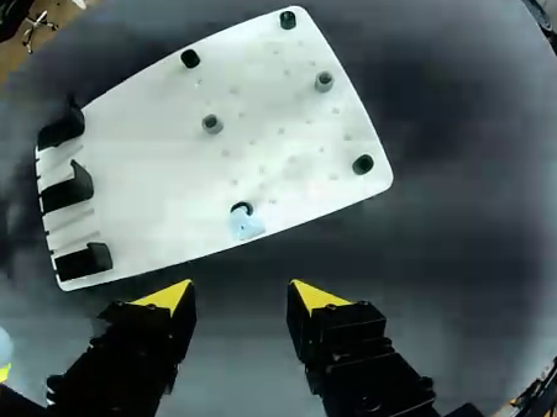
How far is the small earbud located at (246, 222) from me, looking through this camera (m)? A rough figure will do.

0.16 m

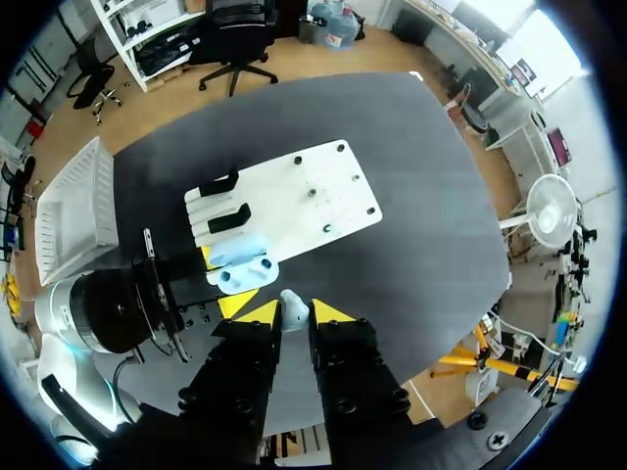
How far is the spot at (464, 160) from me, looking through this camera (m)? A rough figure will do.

0.39 m

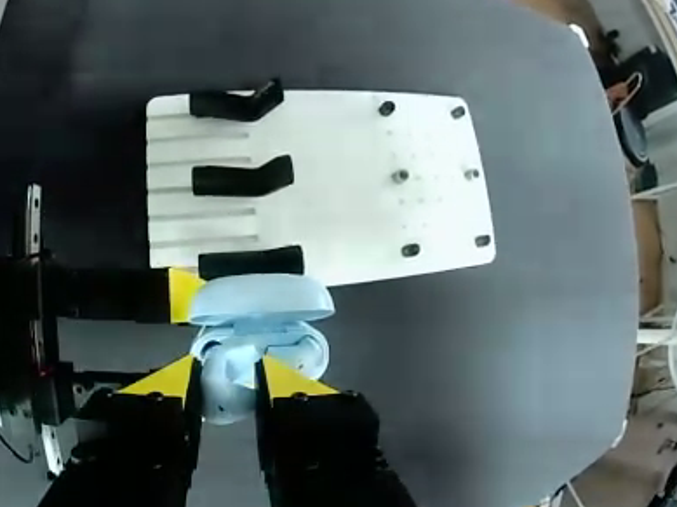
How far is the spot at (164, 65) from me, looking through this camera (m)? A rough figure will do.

0.25 m

